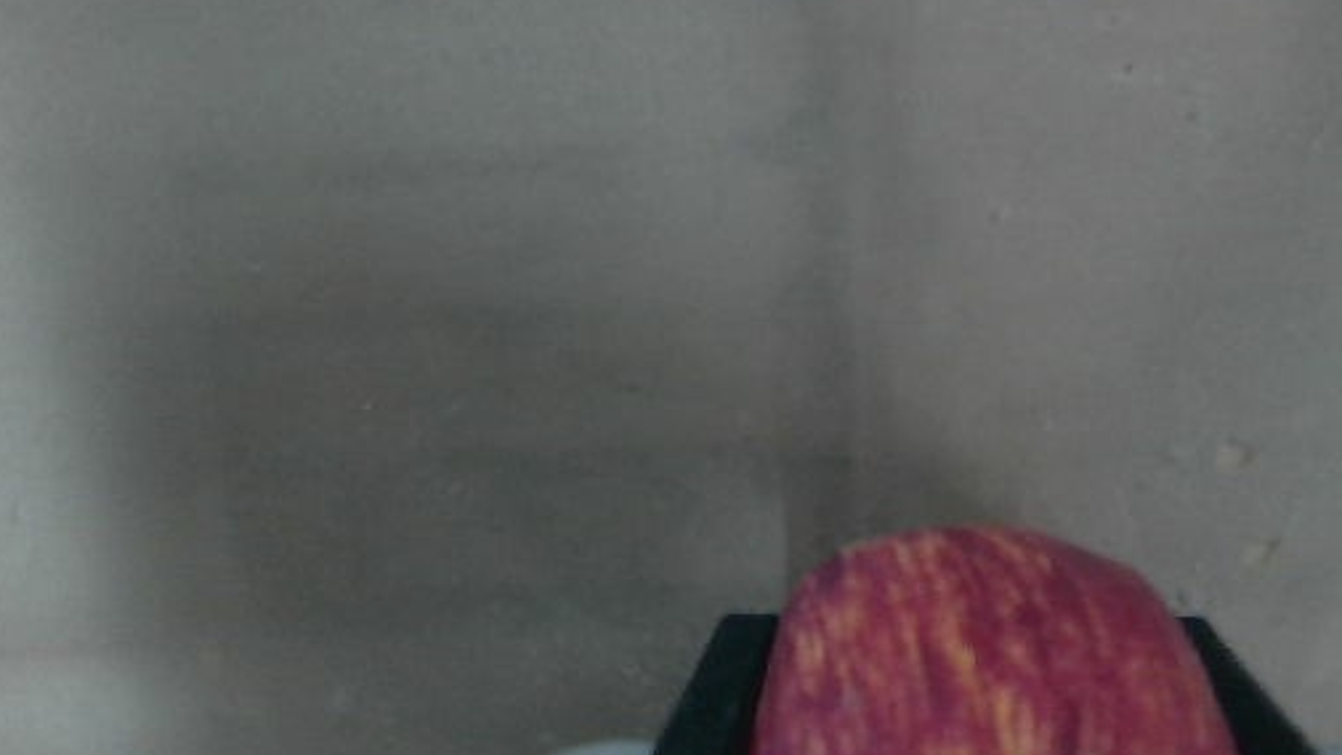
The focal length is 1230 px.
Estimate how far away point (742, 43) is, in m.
0.135
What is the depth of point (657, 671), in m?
0.151
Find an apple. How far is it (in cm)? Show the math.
Location: (989, 735)
Edge pixels: (756, 724), (1223, 724)
Size in the image = 1223 - 756 = 467 px
Physical size ≈ 4.5 cm
Depth = focal length * physical size / size in the image = 1230 * 4.5 / 467 = 11.9 cm
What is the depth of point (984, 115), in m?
0.137
